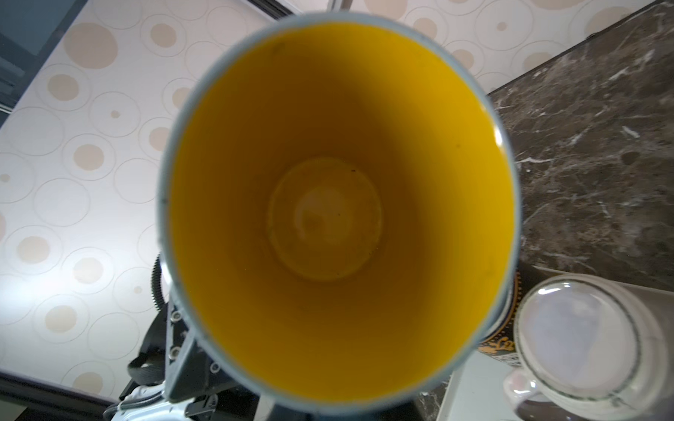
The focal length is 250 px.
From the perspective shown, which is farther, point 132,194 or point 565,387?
point 132,194

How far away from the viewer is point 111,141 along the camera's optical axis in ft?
2.037

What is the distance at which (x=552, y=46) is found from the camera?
0.460 metres

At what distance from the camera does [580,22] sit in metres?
0.408

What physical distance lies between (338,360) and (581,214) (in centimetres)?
37.9

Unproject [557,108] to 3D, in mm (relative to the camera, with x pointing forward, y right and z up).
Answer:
(393, 360, 156)

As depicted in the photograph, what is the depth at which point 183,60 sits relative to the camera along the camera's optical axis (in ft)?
2.168

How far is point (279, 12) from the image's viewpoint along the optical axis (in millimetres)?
692

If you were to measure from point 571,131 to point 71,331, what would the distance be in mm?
1055

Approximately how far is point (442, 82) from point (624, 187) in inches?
14.31

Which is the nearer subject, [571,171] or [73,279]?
[571,171]

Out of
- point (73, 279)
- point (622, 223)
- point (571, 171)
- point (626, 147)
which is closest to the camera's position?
point (622, 223)

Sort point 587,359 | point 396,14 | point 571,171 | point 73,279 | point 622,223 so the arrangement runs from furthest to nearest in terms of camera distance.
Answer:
point 73,279
point 396,14
point 571,171
point 622,223
point 587,359

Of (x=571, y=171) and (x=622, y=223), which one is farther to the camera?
(x=571, y=171)

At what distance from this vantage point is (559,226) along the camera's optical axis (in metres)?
0.316

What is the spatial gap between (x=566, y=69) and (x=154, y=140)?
884mm

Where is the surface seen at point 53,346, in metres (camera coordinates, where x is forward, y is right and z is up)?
(0.592, -0.641, -0.287)

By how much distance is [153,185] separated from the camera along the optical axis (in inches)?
25.32

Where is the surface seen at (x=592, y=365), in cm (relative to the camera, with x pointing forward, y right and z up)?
(15.0, 15.7, -8.9)

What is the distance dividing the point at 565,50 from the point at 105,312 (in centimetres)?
111.8

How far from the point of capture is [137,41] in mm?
635

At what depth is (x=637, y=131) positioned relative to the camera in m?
0.279

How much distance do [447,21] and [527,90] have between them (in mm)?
214
